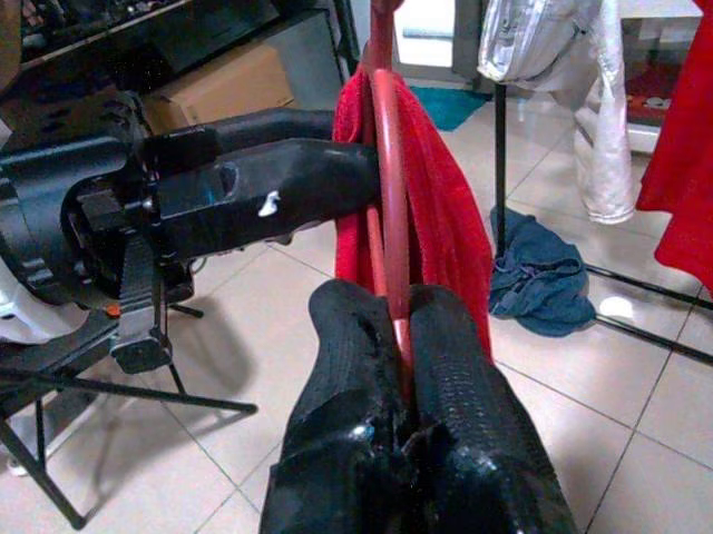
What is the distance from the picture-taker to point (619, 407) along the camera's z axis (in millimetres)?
868

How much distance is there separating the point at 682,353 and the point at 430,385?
3.589 ft

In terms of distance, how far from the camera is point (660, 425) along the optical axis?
0.834 metres

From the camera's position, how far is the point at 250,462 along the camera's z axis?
38.40 inches

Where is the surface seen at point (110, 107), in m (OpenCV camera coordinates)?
(-0.075, -0.047, 0.140)

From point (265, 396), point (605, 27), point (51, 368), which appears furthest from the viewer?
point (265, 396)

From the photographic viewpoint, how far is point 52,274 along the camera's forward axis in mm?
123

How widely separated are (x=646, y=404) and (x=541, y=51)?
68.5cm

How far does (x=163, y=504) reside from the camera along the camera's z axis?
97.3 centimetres

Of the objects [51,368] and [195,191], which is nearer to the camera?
[195,191]

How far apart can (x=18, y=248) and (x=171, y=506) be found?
1.044 metres

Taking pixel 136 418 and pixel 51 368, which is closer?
pixel 51 368

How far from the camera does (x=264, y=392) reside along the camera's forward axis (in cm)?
110.3

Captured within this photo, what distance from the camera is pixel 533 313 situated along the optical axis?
1.022 m

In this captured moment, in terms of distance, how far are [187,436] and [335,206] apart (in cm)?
112.0

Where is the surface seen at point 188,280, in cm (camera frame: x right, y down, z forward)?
(-5.5, 0.8, 15.2)

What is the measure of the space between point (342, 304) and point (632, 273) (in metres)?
1.200

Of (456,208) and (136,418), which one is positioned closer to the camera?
(456,208)

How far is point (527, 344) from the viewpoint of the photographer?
997 mm

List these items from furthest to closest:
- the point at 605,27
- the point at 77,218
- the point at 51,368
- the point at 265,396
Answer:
the point at 265,396 → the point at 51,368 → the point at 605,27 → the point at 77,218

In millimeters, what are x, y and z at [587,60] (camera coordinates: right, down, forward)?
(370, -309, 698)

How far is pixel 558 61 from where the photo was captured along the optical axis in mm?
733
